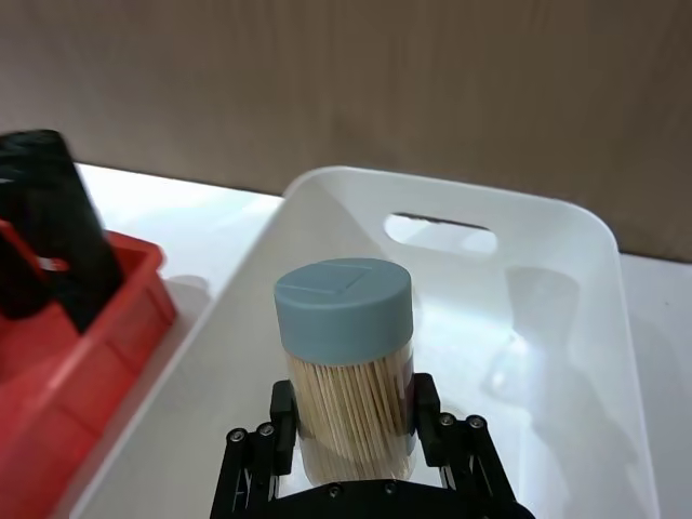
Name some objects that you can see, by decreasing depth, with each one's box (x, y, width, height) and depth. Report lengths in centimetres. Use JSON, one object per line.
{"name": "white plastic bin", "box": [84, 168, 574, 351], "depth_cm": 32.6}
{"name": "black plastic package", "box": [0, 130, 122, 202], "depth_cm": 25.0}
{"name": "red plastic basket", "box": [0, 232, 176, 287], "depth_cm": 24.4}

